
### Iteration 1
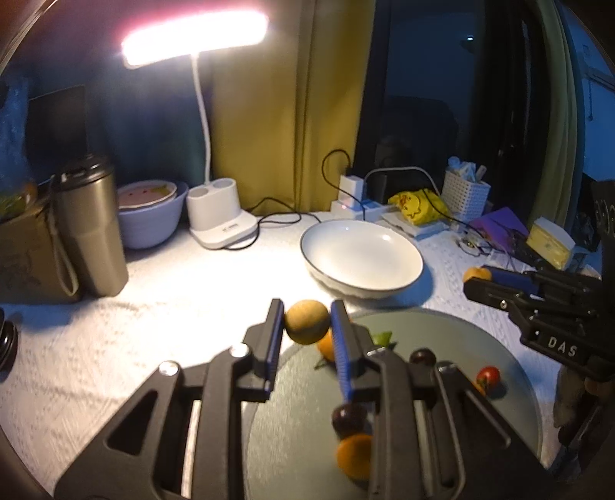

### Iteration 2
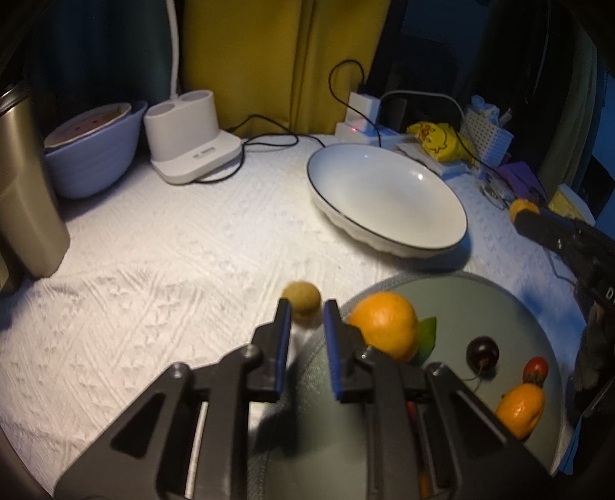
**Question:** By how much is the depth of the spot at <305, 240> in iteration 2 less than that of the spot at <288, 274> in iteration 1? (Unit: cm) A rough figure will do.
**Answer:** 12 cm

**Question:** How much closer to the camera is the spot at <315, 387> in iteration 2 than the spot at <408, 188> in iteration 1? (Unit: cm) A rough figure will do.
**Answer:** 38 cm


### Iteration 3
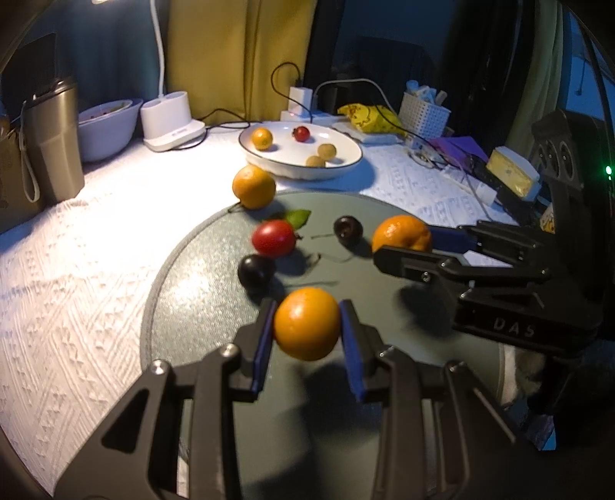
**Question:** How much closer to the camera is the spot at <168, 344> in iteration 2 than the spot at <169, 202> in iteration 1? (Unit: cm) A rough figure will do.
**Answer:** 17 cm

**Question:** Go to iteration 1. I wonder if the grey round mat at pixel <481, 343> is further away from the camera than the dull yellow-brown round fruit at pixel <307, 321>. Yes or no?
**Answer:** Yes


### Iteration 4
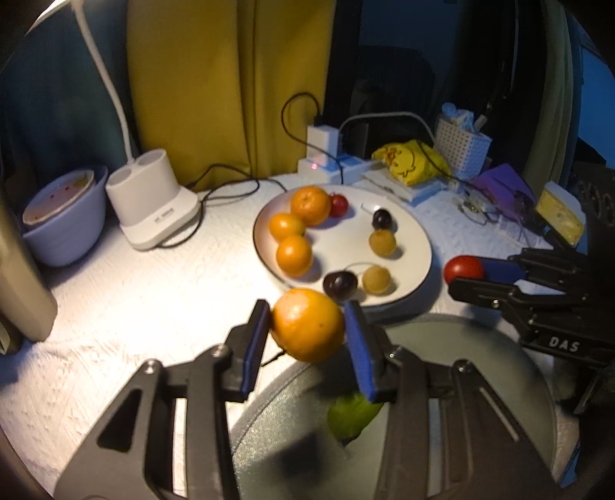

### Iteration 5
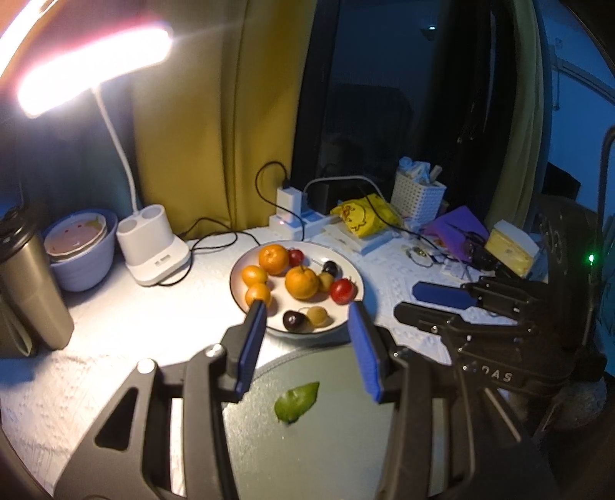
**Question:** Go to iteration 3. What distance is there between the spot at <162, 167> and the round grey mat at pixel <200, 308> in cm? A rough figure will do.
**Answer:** About 23 cm

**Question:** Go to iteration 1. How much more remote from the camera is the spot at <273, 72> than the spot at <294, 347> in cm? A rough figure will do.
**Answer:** About 7 cm

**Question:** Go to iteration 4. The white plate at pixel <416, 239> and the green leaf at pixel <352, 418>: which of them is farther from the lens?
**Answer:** The white plate

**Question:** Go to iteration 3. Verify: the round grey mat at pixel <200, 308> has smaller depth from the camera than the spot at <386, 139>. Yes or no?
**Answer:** Yes

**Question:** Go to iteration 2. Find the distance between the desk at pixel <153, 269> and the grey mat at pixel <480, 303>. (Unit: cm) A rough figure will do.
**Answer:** About 28 cm

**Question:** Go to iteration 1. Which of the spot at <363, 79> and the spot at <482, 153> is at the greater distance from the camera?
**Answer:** The spot at <482, 153>

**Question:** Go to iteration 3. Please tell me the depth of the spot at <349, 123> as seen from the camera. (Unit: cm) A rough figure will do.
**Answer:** About 44 cm

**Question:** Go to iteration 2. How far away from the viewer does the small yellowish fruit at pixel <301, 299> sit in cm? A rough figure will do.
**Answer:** About 14 cm

